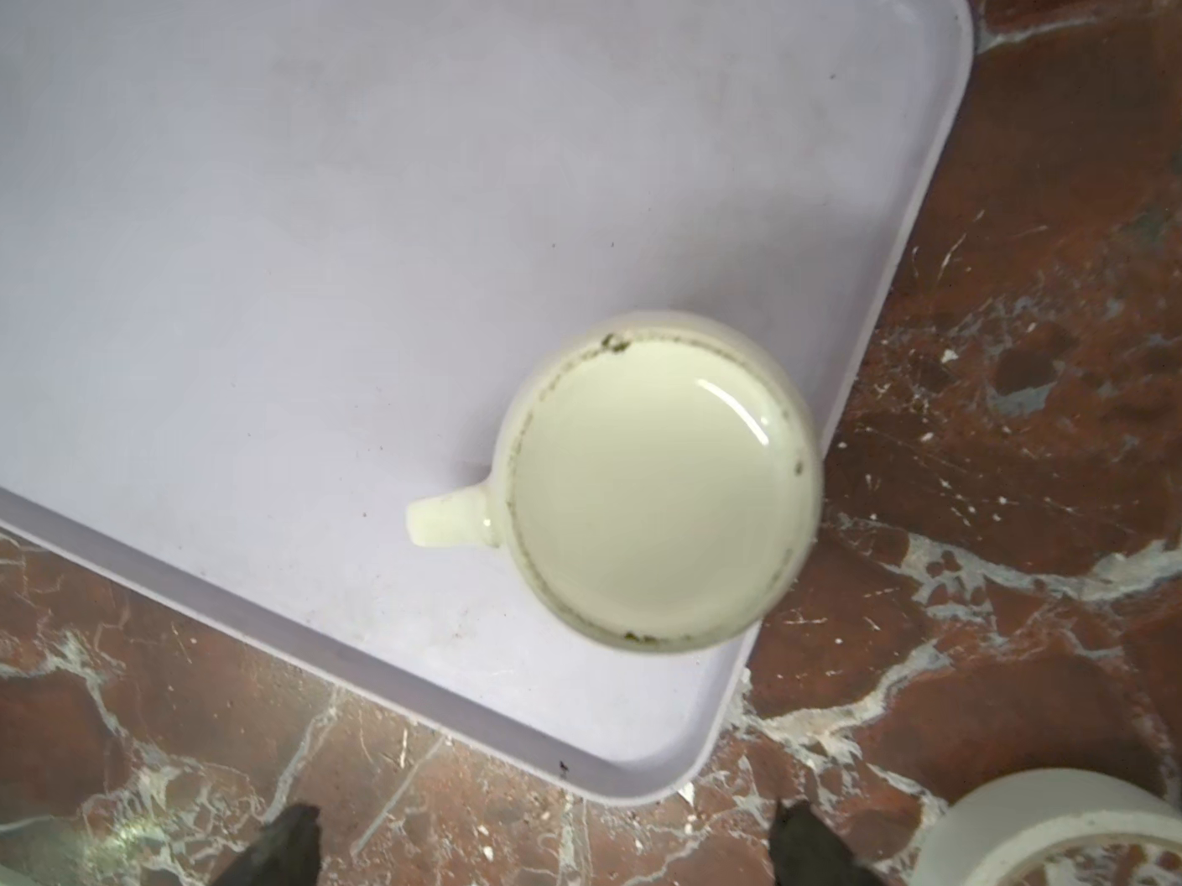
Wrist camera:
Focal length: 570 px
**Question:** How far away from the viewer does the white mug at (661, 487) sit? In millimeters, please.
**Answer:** about 99 millimeters

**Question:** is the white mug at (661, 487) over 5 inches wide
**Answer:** no

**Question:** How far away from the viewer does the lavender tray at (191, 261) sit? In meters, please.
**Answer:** about 0.225 meters

